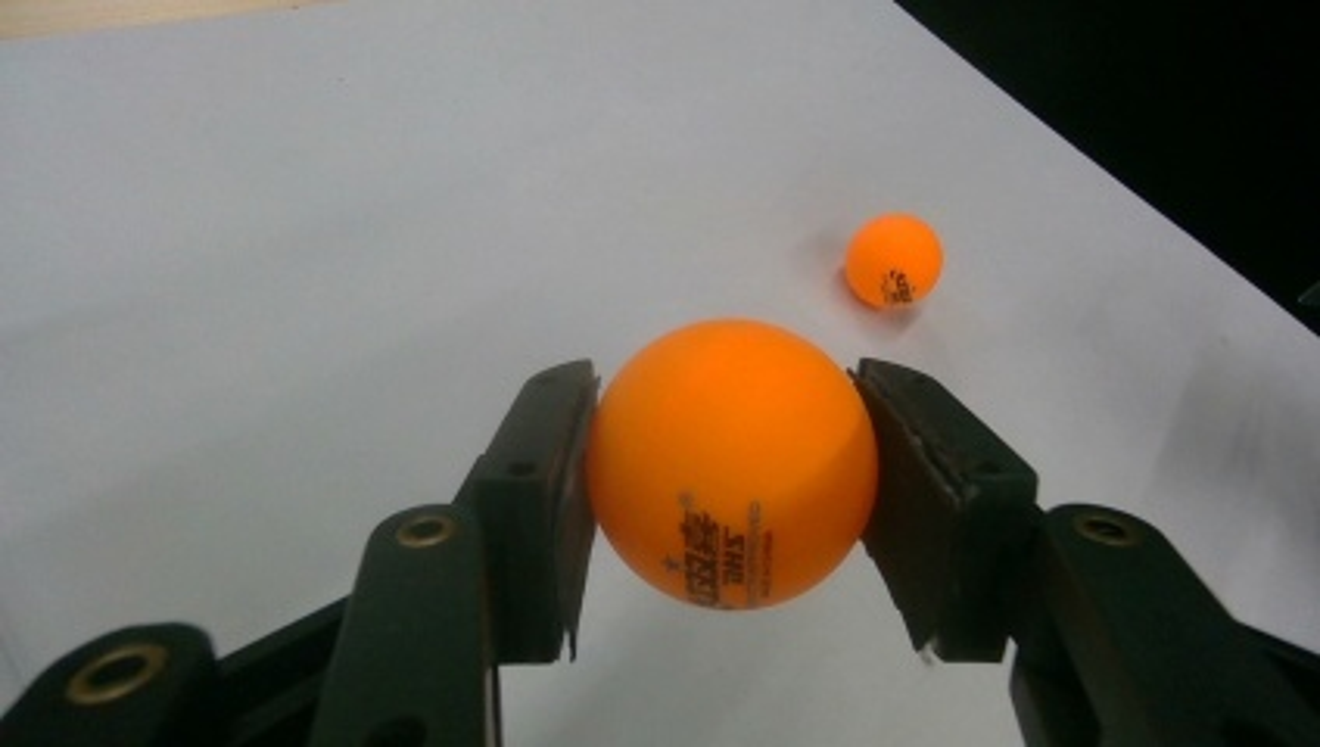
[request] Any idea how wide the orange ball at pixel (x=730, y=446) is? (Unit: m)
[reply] ~0.035 m.
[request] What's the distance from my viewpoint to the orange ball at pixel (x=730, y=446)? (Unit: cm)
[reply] ~6.9 cm.
